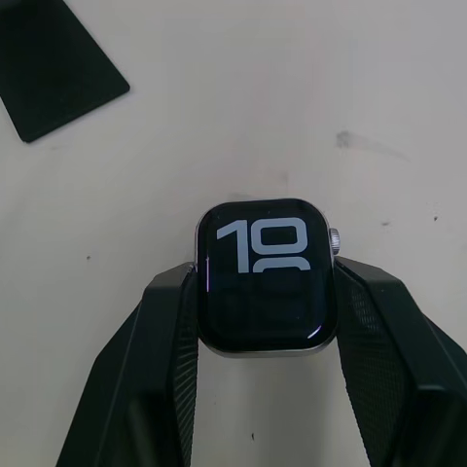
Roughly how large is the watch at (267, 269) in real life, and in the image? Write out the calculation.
Physical size ~ 3.7 cm
Edge pixels: (267, 200), (267, 352)
Size in pixels = 352 - 200 = 152 px
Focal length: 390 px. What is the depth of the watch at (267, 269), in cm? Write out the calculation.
Distance from the camera = focal length * physical size / size in pixels = 390 * 3.7 / 152 = 9.5 cm
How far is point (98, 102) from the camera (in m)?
0.184
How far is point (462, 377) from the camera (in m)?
0.060
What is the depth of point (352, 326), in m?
0.082
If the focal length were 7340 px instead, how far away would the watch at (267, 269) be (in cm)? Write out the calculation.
Distance from the camera = focal length * physical size / size in pixels = 7340 * 3.7 / 152 = 178.7 cm
